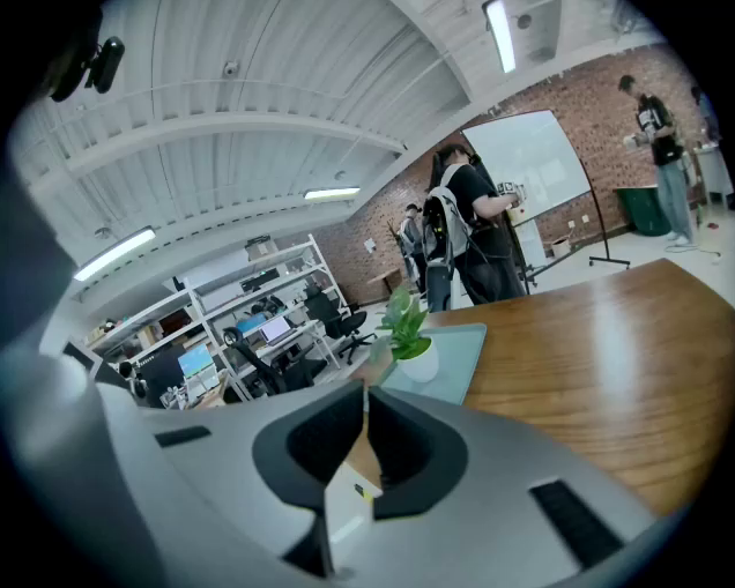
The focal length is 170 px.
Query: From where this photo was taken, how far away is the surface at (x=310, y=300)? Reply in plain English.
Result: The distance from the camera to the surface at (x=310, y=300) comes out to 7.8 ft.
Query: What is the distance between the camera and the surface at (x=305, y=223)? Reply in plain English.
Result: The surface at (x=305, y=223) has a depth from the camera of 11.5 ft.
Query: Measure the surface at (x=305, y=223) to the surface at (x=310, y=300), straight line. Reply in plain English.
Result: The direct distance between the surface at (x=305, y=223) and the surface at (x=310, y=300) works out to 6.7 ft.
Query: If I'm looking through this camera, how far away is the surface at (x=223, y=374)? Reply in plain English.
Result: The estimated depth of the surface at (x=223, y=374) from the camera is 5.0 ft.
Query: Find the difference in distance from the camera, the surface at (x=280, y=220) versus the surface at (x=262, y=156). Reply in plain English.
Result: Measured from the camera, the surface at (x=280, y=220) sits behind the surface at (x=262, y=156) by 4.7 ft.
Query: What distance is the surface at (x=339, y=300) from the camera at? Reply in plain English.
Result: In this image, the depth of the surface at (x=339, y=300) is roughly 10.1 ft.
